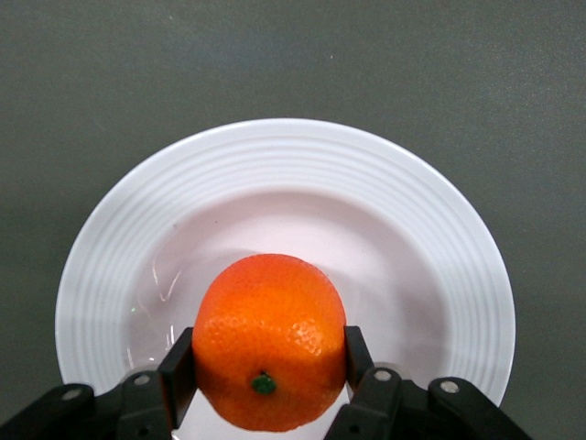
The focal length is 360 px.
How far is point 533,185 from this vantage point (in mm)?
186

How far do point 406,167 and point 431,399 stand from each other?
93 millimetres

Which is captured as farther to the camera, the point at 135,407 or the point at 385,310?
the point at 385,310

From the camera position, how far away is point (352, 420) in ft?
0.283

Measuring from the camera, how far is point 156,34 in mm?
172

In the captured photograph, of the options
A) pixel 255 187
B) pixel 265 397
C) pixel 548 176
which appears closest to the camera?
pixel 265 397

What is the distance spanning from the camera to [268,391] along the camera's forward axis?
0.125 m

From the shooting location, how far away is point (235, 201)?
0.167 metres

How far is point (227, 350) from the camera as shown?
0.125 m

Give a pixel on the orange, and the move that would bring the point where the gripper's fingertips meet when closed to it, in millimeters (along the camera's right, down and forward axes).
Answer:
(268,354), offset (1, -17, -41)

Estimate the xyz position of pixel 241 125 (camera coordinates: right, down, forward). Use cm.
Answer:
(-2.3, -4.2, 15.2)

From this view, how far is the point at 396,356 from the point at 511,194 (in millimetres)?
106

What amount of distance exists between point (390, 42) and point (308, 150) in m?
0.071

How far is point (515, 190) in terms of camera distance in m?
0.187

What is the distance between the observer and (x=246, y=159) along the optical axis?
0.516 feet

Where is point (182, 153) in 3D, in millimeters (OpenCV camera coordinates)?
(-49, -30, 154)

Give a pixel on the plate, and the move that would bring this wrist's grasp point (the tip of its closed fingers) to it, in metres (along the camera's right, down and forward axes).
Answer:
(275, 183), offset (0.001, -0.081, -0.001)

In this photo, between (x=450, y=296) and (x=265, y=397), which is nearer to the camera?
(x=265, y=397)

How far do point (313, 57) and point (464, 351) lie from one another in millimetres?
163
